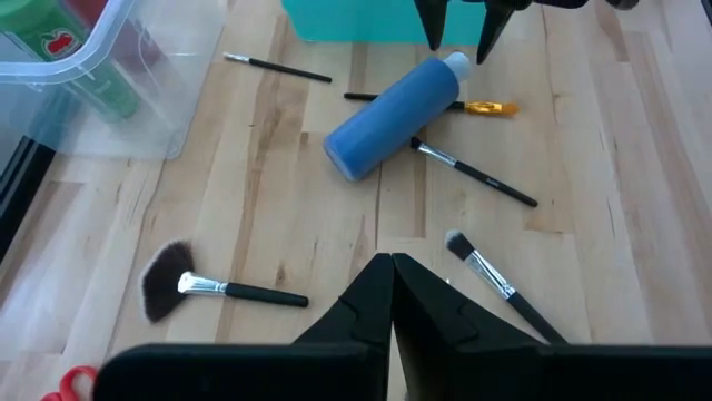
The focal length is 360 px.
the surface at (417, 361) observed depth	8 cm
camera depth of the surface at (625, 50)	40 cm
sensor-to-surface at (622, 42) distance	40 cm
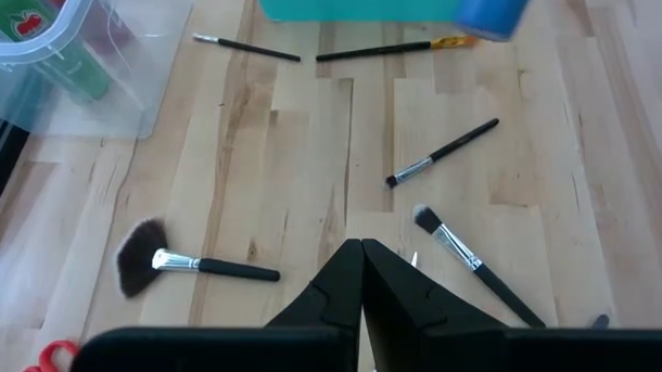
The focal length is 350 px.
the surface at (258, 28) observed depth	43 cm
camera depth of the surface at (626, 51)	38 cm
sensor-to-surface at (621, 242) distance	30 cm
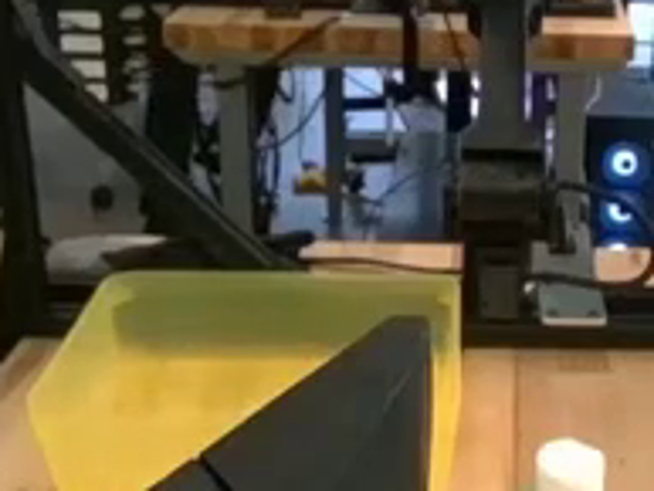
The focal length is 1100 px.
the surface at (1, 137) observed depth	82 cm
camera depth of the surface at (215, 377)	83 cm
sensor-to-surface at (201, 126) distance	203 cm
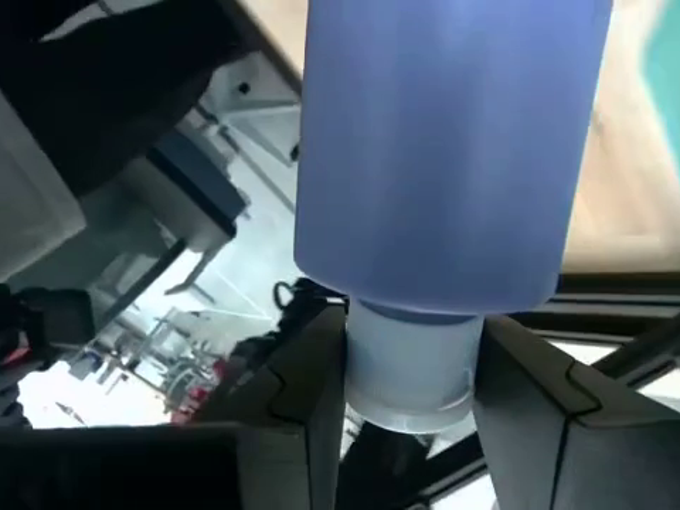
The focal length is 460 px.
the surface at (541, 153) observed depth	7 cm
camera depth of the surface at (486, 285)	8 cm
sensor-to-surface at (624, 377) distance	27 cm
